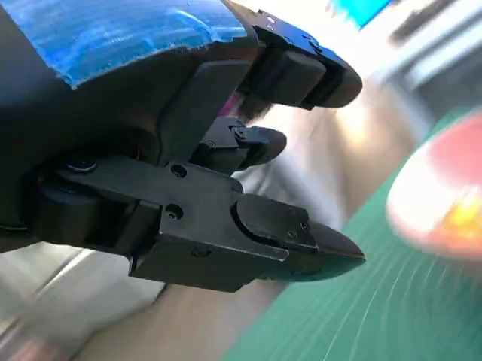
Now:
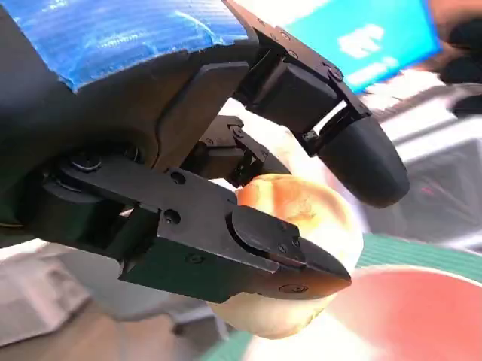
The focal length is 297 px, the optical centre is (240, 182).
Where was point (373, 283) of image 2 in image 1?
[471, 135]
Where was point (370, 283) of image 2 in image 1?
[469, 135]
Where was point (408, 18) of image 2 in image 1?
out of view
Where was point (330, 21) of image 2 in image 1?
out of view
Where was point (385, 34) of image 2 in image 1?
out of view
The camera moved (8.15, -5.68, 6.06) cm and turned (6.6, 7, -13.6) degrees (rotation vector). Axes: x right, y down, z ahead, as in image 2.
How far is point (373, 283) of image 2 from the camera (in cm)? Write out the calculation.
Match in image 1: (471, 135)
Lens distortion: small
With the camera's turn undone = (471, 135) rotated by (-6.6, -7, 13.6) degrees = (418, 218)
Disparity in y = 218 - 283 = -65 px
Pixels from centre = 218 - 182 = 36 px
Depth = (focal length · move down - pixels from centre · move ahead) / disparity = (297 · (-5.68) - 36 · 6.06) / (-65) = (-1686.96 - 218.16) / (-65) = -1905.12 / (-65) = 29.3 cm
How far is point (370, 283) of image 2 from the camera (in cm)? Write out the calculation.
Match in image 1: (469, 135)
Lens distortion: small
With the camera's turn undone = (469, 135) rotated by (-6.6, -7, 13.6) degrees = (416, 218)
Disparity in y = 218 - 283 = -65 px
Pixels from centre = 218 - 182 = 36 px
Depth = (focal length · move down - pixels from centre · move ahead) / disparity = (297 · (-5.68) - 36 · 6.06) / (-65) = (-1686.96 - 218.16) / (-65) = -1905.12 / (-65) = 29.3 cm
